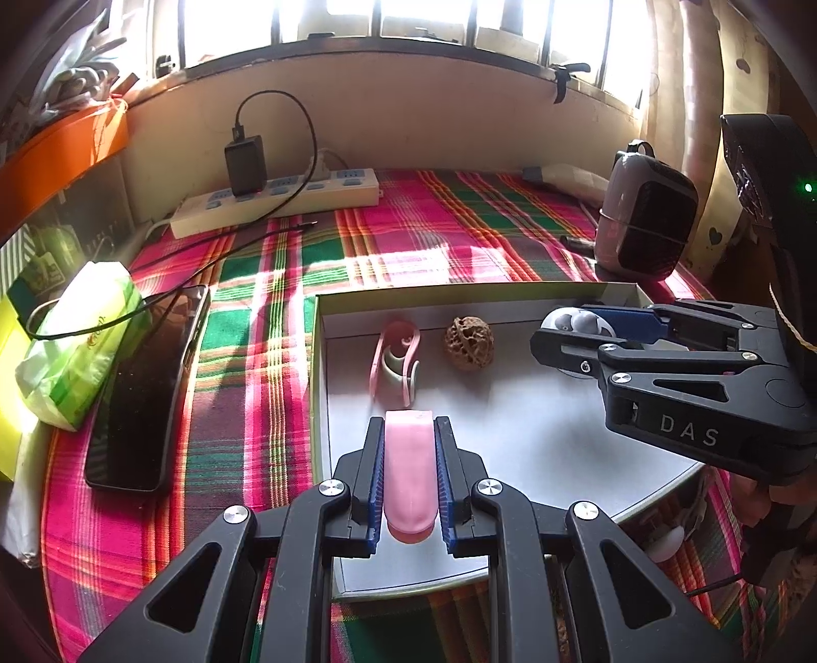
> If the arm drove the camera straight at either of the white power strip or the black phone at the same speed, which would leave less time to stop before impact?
The black phone
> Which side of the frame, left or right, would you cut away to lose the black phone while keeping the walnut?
Left
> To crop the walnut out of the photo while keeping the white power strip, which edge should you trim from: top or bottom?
Bottom
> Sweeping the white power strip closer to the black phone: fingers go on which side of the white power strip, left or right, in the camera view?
Right
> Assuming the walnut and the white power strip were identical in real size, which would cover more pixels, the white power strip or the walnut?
The walnut
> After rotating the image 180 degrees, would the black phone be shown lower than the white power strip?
No
